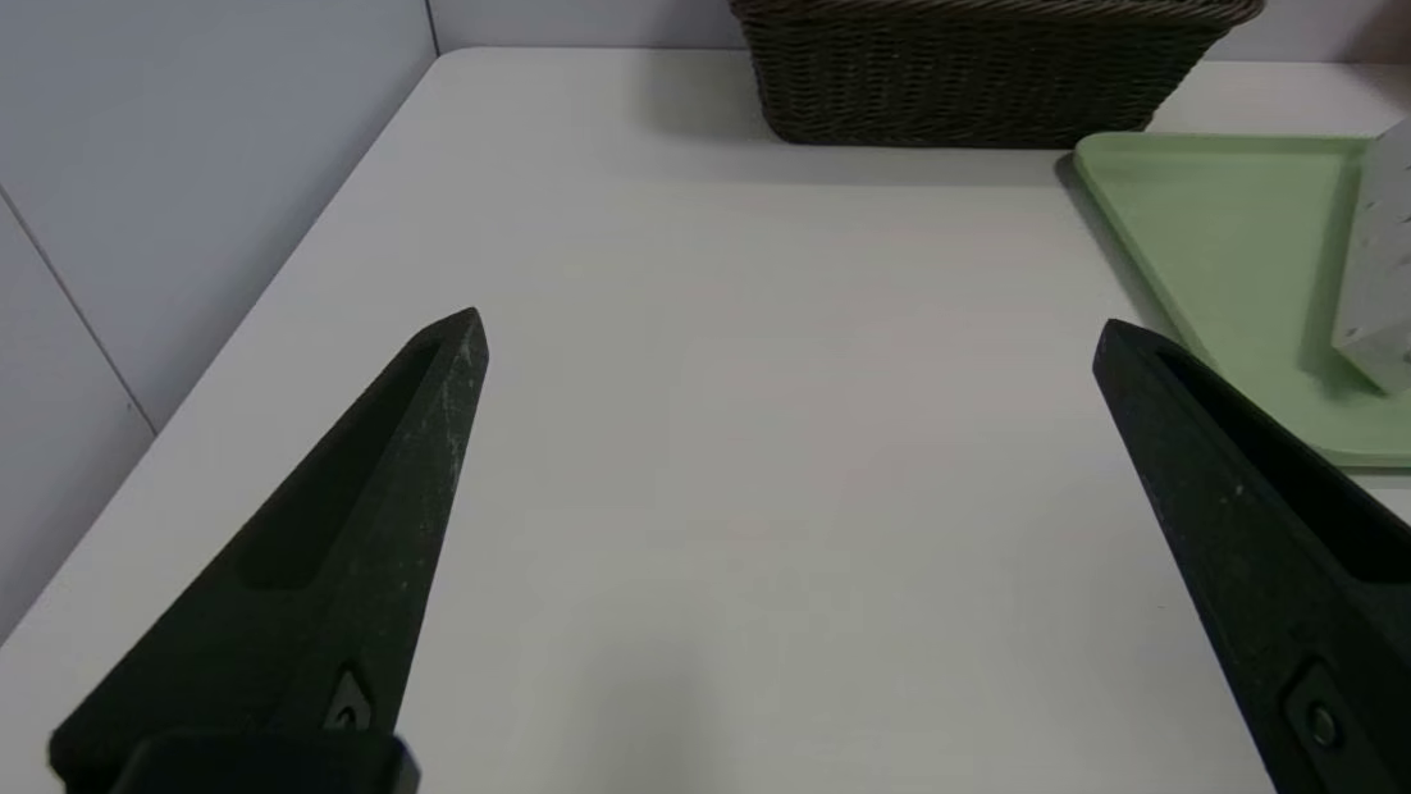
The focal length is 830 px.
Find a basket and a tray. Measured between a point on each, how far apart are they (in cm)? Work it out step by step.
Basket: at (963, 21), depth: about 43.0 cm
Tray: at (1224, 206), depth: about 45.5 cm
Gap across the image: about 17.8 cm
Depth gap = 45.5 - 43.0 = 2.5 cm
Straight-line distance = sqrt(gap across the image^2 + depth gap^2) = sqrt(17.8^2 + 2.5^2) = 18.0 cm
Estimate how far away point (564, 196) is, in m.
0.462
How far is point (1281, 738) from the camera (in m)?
0.082
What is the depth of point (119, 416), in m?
0.316
